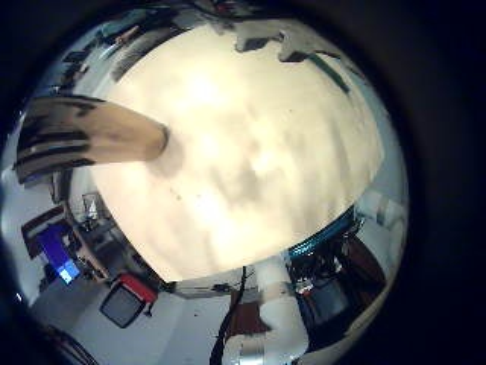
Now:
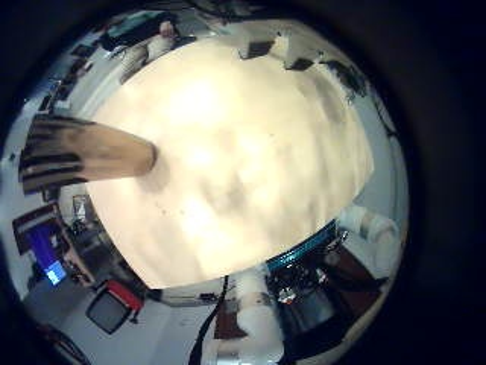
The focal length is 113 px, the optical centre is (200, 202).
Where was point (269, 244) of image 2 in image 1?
[289, 231]
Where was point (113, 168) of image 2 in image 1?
[123, 149]
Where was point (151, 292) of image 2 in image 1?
[165, 284]
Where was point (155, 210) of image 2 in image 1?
[169, 196]
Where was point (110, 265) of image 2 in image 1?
[123, 259]
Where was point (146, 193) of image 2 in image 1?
[159, 179]
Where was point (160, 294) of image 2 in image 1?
[174, 286]
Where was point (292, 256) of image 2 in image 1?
[311, 244]
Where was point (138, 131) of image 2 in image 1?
[147, 116]
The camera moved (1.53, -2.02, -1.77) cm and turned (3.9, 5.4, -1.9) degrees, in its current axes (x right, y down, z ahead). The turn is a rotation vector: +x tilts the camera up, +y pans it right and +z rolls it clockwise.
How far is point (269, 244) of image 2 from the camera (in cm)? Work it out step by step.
In image 1: (289, 231)
Lens distortion: too large to triangulate
Depth ~ 26.9 cm
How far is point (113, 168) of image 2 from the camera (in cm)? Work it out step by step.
In image 1: (123, 149)
Lens distortion: too large to triangulate
Depth ~ 15.9 cm
